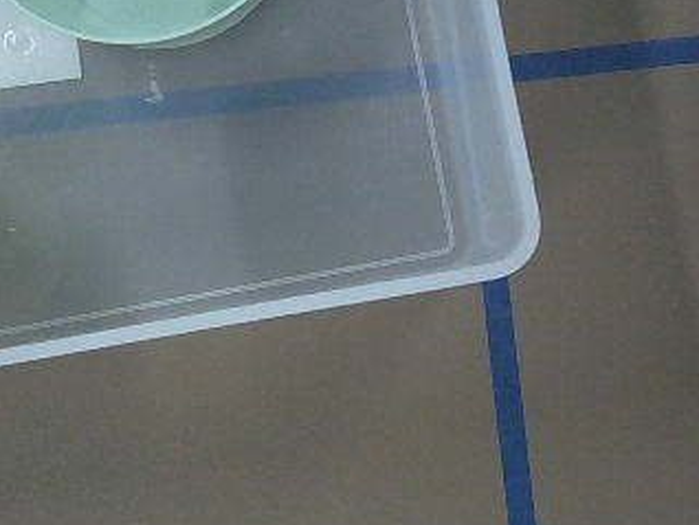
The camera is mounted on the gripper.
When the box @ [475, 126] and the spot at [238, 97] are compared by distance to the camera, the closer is the box @ [475, 126].
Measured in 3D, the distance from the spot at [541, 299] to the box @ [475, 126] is 3.1 inches.
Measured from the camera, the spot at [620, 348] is 14.5 inches away.
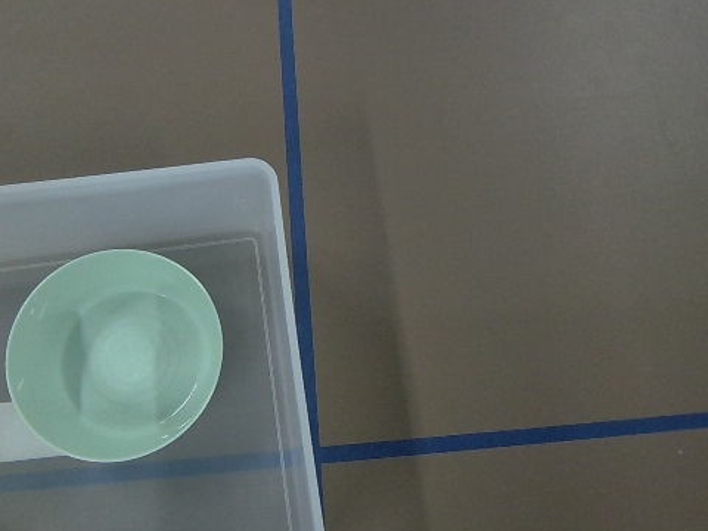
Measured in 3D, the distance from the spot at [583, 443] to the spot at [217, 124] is 12.9 inches.
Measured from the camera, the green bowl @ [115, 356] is 17.1 inches away.
